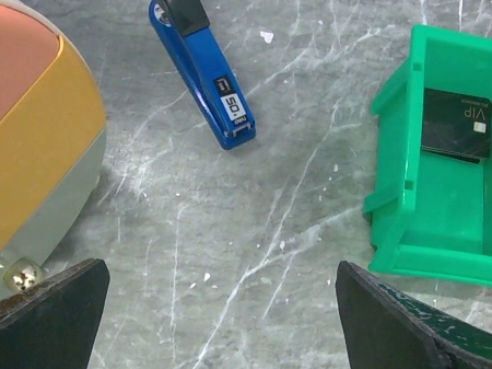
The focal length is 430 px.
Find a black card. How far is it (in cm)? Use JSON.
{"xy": [455, 118], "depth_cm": 37.5}
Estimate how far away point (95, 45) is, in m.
0.374
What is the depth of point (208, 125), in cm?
37.0
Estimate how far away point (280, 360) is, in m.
0.341
